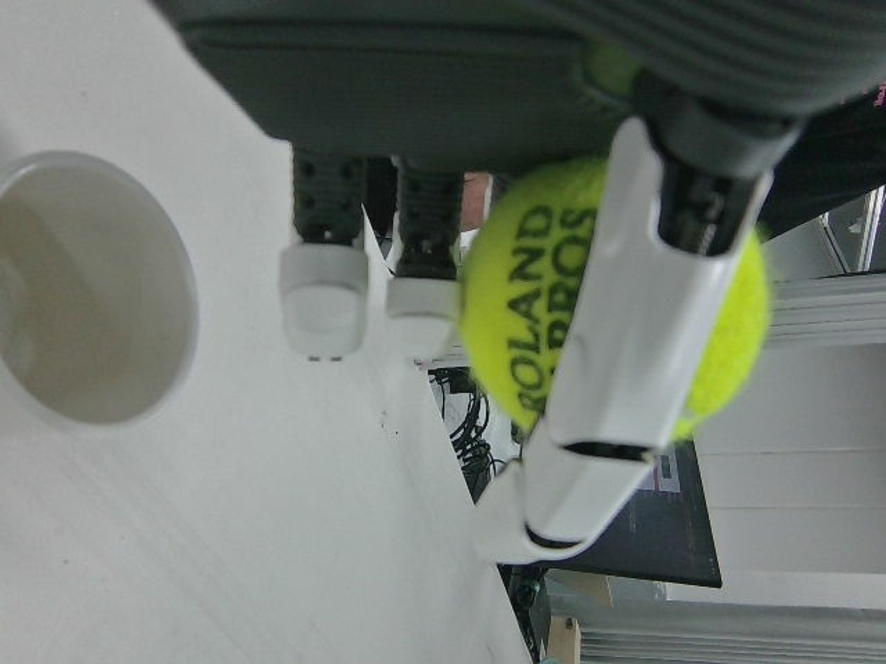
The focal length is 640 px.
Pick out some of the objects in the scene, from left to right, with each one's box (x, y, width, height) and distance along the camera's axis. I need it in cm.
1. white cup: [0, 152, 198, 281]; 26.9 cm
2. black computer monitor: [541, 441, 180, 147]; 102.0 cm

